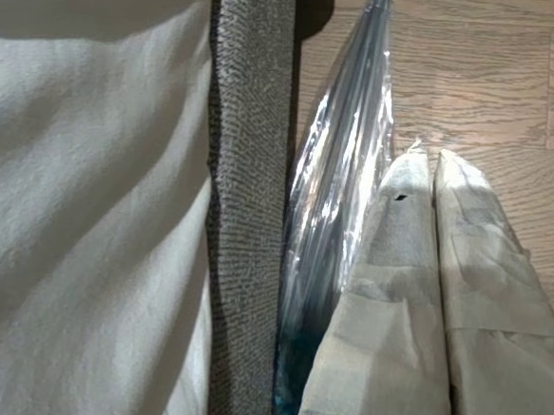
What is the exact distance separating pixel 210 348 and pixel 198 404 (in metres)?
0.035

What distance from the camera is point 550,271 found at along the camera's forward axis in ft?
1.967

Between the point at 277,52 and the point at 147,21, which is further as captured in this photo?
the point at 277,52

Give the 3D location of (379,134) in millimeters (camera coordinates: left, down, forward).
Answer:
(-105, -75, 625)

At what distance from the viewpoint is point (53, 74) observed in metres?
0.185

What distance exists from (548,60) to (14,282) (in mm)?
589

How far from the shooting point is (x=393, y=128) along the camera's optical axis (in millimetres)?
636

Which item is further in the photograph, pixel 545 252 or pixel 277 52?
pixel 545 252

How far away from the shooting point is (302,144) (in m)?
0.647

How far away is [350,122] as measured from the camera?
62.7 cm

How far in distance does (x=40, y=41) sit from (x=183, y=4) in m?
0.111

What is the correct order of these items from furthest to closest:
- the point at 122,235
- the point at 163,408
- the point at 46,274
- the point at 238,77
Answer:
1. the point at 238,77
2. the point at 163,408
3. the point at 122,235
4. the point at 46,274

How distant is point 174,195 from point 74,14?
0.311ft

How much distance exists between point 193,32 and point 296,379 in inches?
14.39

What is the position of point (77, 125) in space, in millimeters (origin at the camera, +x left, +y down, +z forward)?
(60, -25, 197)

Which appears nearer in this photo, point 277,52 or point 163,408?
point 163,408

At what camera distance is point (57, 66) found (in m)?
0.186

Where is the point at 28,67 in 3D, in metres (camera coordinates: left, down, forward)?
(0.065, -0.037, 0.174)

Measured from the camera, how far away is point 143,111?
23.3 cm

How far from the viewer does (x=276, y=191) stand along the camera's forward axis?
0.491 metres

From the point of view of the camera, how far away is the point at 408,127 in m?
0.634

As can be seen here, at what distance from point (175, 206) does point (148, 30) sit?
75 millimetres

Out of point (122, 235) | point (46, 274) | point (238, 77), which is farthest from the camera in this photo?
point (238, 77)
